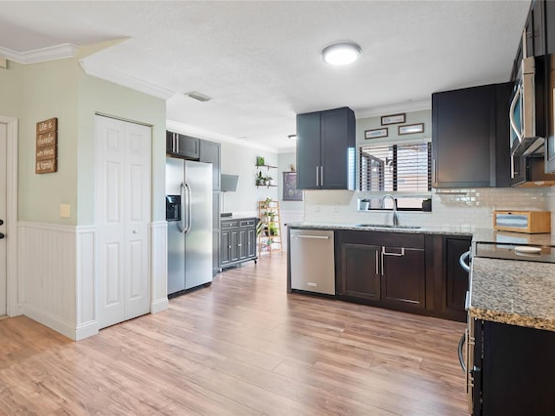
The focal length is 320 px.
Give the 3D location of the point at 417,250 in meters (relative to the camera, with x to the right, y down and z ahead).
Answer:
(1.48, 0.45, 3.30)

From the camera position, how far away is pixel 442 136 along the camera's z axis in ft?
11.0

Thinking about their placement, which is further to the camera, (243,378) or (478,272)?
(243,378)

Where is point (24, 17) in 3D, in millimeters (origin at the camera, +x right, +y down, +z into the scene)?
(-1811, -1371, 2319)

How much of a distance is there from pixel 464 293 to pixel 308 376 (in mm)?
1894

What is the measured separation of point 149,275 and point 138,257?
255 millimetres

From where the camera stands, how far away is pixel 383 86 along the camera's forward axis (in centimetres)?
330

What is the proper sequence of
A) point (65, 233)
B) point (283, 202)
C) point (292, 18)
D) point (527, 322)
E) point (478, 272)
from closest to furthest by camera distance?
point (527, 322) < point (478, 272) < point (292, 18) < point (65, 233) < point (283, 202)

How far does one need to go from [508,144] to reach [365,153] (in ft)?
5.22

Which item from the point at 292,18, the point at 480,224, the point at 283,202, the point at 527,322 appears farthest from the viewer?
the point at 283,202

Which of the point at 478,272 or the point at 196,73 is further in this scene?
the point at 196,73

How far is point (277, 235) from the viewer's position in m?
7.58

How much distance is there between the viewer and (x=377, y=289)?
3.52 metres

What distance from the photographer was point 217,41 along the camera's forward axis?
246cm

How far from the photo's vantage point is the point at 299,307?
363 cm

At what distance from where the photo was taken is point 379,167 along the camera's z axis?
162 inches

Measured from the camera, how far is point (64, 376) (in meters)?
2.20

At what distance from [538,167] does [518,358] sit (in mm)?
2021

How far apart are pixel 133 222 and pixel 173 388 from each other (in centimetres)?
178

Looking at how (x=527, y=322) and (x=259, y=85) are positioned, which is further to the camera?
(x=259, y=85)

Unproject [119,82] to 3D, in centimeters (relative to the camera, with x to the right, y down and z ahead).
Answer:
(-153, -122, 311)

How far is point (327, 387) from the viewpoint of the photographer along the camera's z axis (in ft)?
6.68

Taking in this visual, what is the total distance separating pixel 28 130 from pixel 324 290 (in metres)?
3.66
